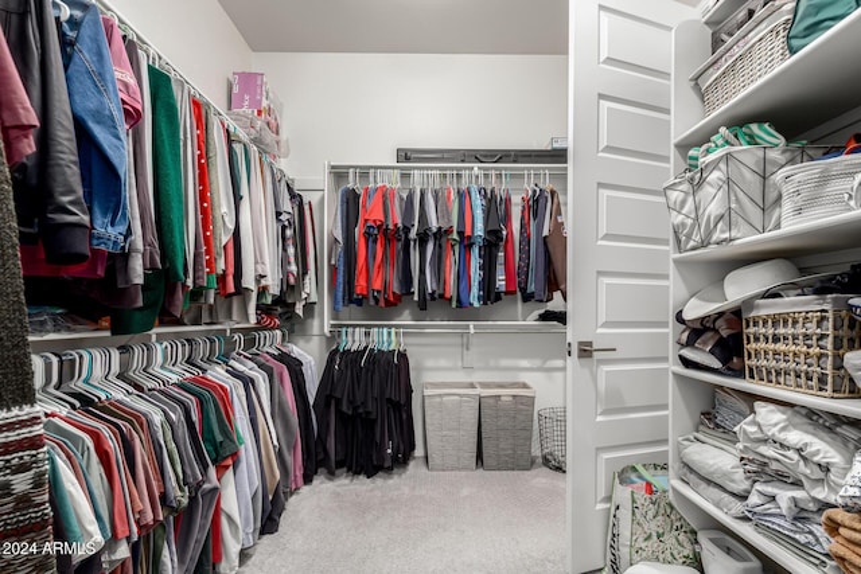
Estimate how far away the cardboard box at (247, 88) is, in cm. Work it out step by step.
Endpoints: (247, 71), (247, 110)
Actual span ≈ 23.6 cm
Apparent span = 110 - 71 = 39 px
Focal length ≈ 440 px
Distance from the camera = focal length · actual span / apparent span = 440 · 23.6 / 39 = 266.3 cm
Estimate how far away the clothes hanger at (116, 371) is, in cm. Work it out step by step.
Endpoints: (107, 348), (125, 396)
Actual span ≈ 16.8 cm
Apparent span = √((125 - 107)² + (396 - 348)²) = 51 px
Distance from the camera = focal length · actual span / apparent span = 440 · 16.8 / 51 = 144.9 cm
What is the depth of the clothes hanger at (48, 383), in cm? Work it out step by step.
Endpoints: (44, 352), (58, 412)
Actual span ≈ 16.9 cm
Apparent span = √((58 - 44)² + (412 - 352)²) = 62 px
Distance from the camera = focal length · actual span / apparent span = 440 · 16.9 / 62 = 119.9 cm
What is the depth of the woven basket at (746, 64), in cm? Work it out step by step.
Endpoints: (700, 91), (796, 2)
Actual span ≈ 33.7 cm
Apparent span = √((796 - 700)² + (91 - 2)²) = 131 px
Distance from the camera = focal length · actual span / apparent span = 440 · 33.7 / 131 = 113.2 cm
